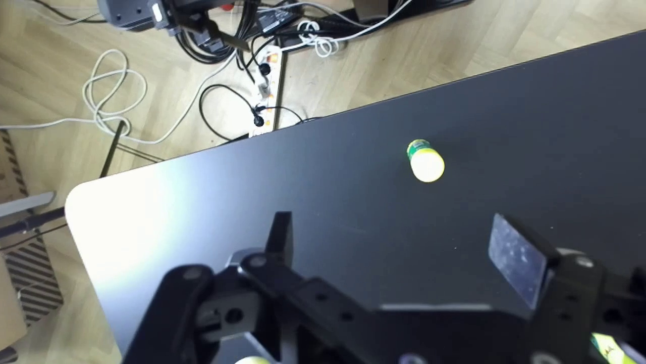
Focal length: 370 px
Camera-to-spot at pixel column 270, row 203 range? Measure in mm.
534mm
Find a glue stick and give the pixel.
column 425, row 161
